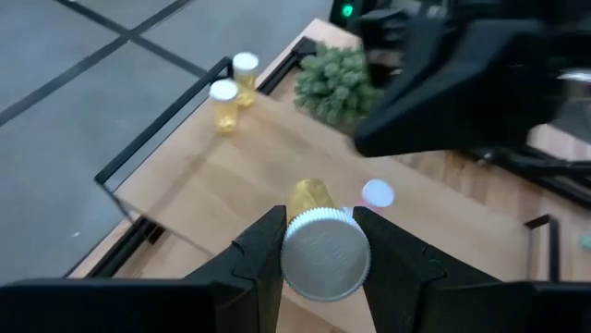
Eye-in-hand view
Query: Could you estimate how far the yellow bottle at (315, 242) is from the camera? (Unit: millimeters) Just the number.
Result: 83
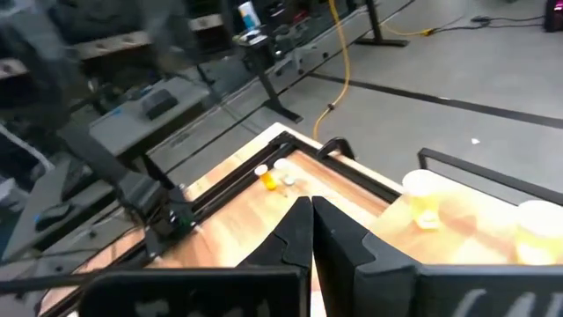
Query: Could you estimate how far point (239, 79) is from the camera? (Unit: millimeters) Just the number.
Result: 3715
